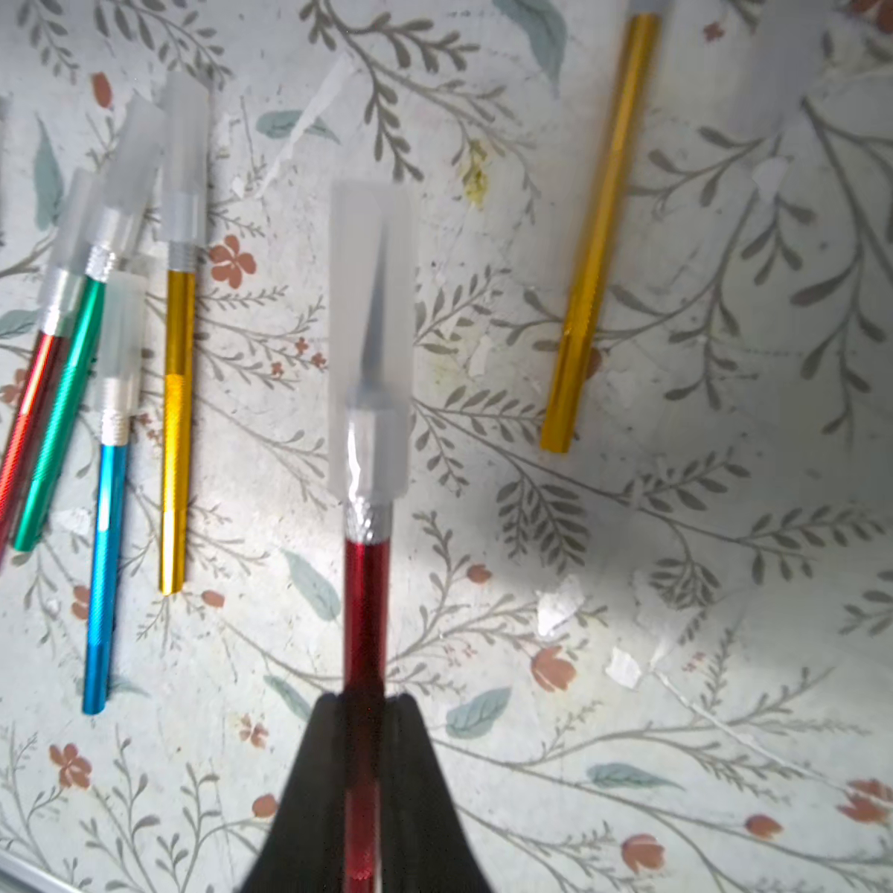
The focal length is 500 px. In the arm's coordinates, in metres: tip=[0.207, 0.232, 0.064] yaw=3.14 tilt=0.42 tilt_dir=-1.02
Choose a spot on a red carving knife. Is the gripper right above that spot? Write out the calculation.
Red carving knife: pixel (365, 611)
Where the gripper would land: (418, 601)
Gap right in the image ~ 0.001 m
Gap up in the image ~ 0.026 m
Image right, in the arm's axes = (cos(yaw), sin(yaw)) = (cos(3.14), sin(3.14)) = (-1.000, 0.002)
Image up, in the arm's axes = (-sin(yaw), cos(yaw)) = (-0.002, -1.000)
Move = gap right * image right + gap up * image up = 0.001 * (-1.000, 0.002) + 0.026 * (-0.002, -1.000) = (-0.001, -0.026) m
New position = tip + move = (0.207, 0.232) + (-0.001, -0.026) = (0.206, 0.206) m
Distance to move = sqrt((-0.001)**2 + (-0.026)**2) = 0.026 m
Lined up (within 0.02 m)? 0.026 >= 0.02, so no
